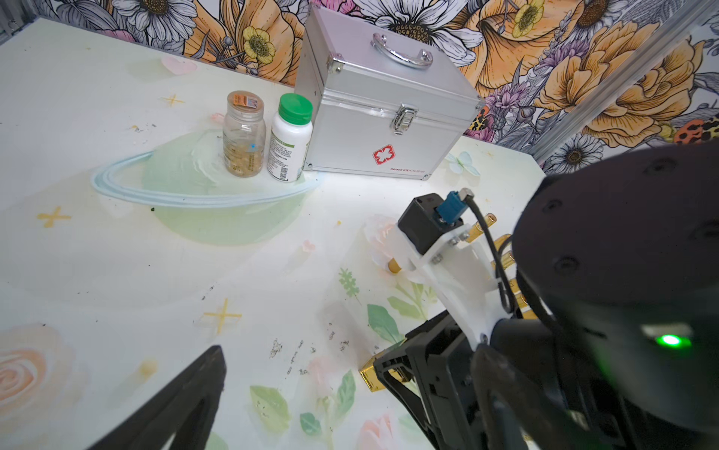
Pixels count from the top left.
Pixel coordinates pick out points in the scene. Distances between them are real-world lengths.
Distance, the spot at (478, 133) to the spot at (413, 360)?
Approximately 0.744 metres
How far is the spot at (620, 191) away from the spot at (286, 150)?
Approximately 0.313 metres
Which is farther from the spot the photo was taken from, the spot at (478, 133) or the spot at (479, 363)?
The spot at (478, 133)
Give me the range from the camera to the spot at (413, 360).
Approximately 0.158 metres
The spot at (153, 401) further away than the spot at (451, 239)? Return a boolean.
False
depth check: the spot at (286, 150) beyond the spot at (620, 191)? Return a boolean.
True
